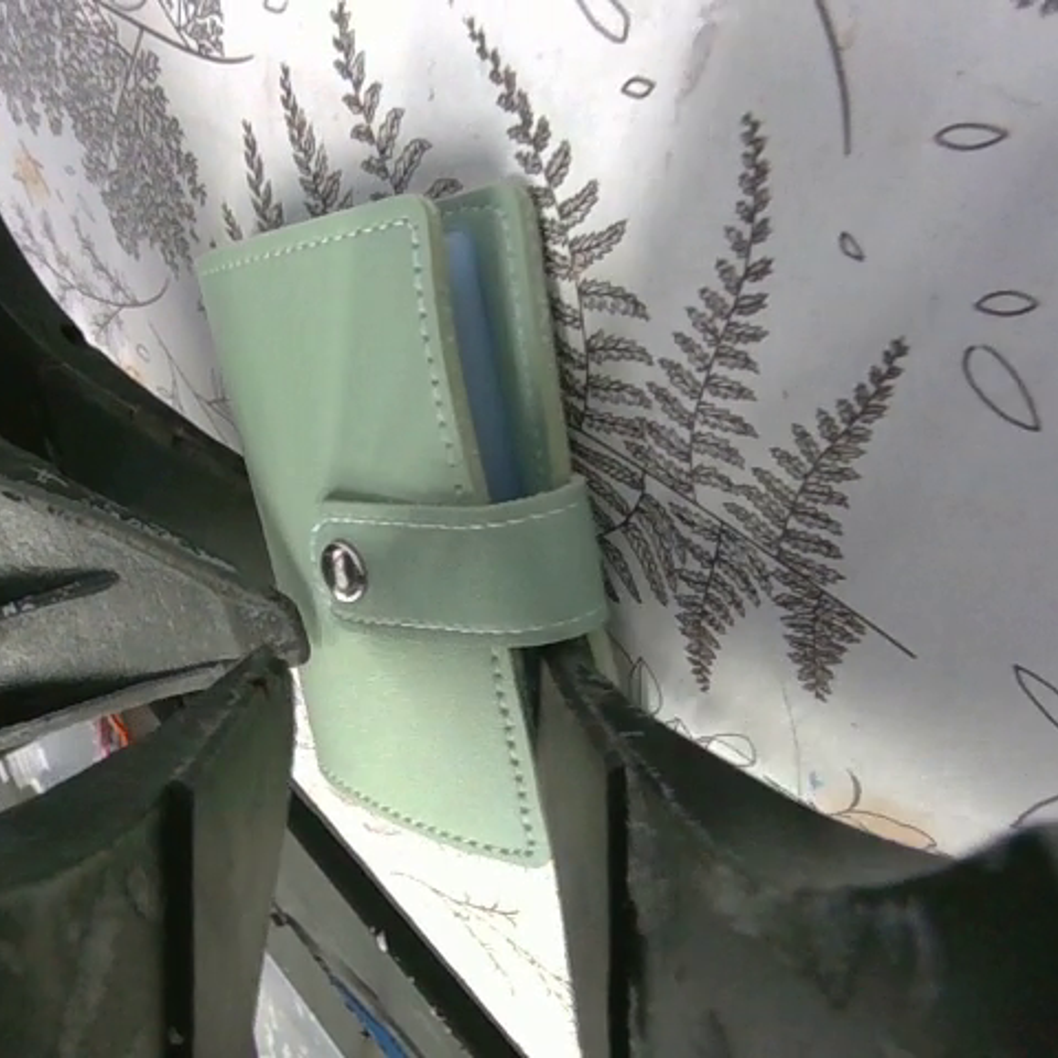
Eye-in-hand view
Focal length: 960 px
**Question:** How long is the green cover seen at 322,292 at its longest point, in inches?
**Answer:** about 4.1 in

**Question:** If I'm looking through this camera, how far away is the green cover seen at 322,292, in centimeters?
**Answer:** about 13.8 cm

